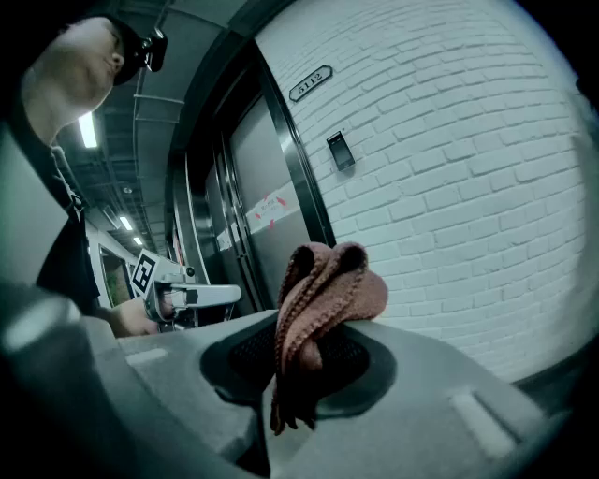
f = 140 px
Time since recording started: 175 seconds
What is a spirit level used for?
It is used to check whether a surface is perfectly horizontal or vertical.
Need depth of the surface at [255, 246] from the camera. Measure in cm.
Around 127.2 centimetres
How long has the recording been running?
175 seconds
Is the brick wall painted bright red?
No, it's white.
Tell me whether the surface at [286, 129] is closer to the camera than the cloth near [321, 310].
No
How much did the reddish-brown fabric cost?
The photo doesn't show what it cost, so I can't tell.
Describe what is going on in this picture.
A gripper holds a folded reddish-brown cloth in front of a white brick wall and a dark-framed door. On the left, a person wearing a dark cap with a device on the front stands near another gripper with a black-and-white square marker. A corridor with ceiling lights stretches away behind them.
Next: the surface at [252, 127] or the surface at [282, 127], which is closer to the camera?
The surface at [282, 127]
